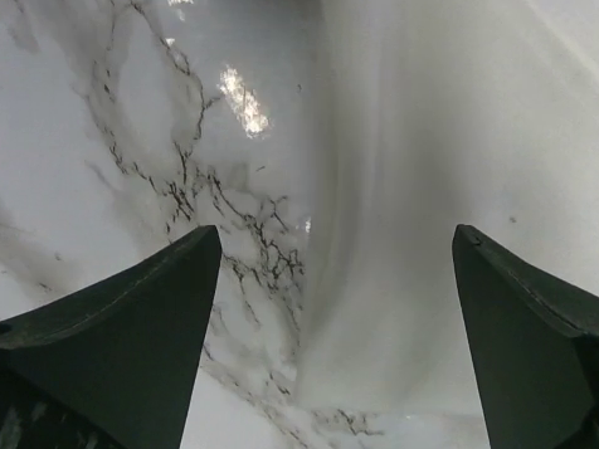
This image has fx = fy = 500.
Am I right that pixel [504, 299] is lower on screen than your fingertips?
Yes.
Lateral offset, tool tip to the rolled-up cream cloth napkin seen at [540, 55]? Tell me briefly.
Around 6.5 cm to the right.
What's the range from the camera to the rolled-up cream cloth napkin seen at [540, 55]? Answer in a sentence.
It's 15.6 cm away.
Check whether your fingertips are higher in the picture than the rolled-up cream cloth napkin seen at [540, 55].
No.
